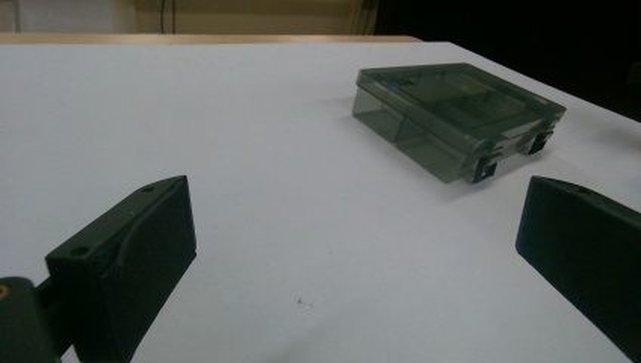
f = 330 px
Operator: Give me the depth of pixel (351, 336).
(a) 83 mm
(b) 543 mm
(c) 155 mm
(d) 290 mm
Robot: c
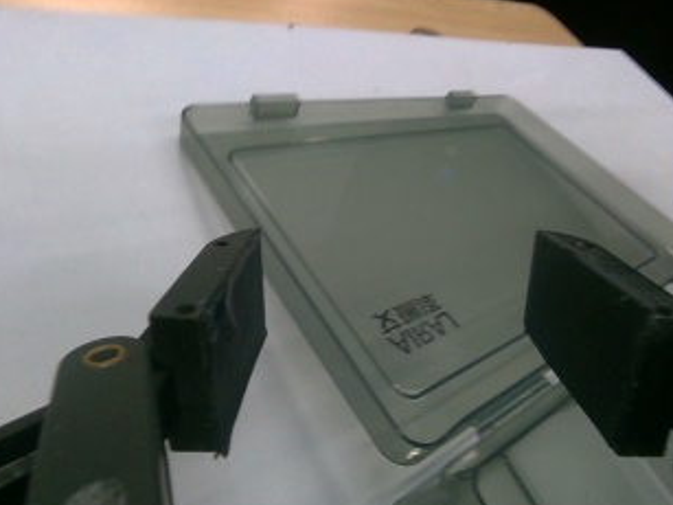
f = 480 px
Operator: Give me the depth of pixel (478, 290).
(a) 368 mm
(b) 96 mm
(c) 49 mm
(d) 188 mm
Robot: d
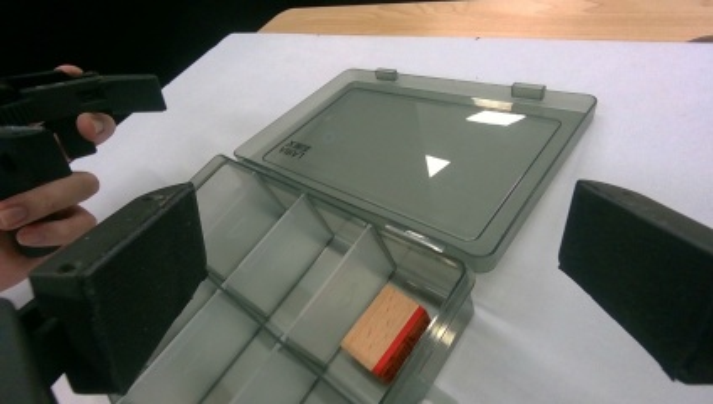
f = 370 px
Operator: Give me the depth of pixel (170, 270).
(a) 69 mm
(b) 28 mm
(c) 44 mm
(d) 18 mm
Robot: a
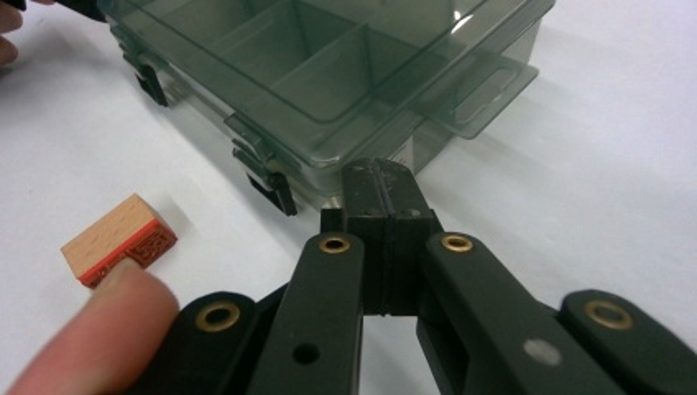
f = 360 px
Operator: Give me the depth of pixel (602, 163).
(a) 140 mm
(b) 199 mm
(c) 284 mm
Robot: a
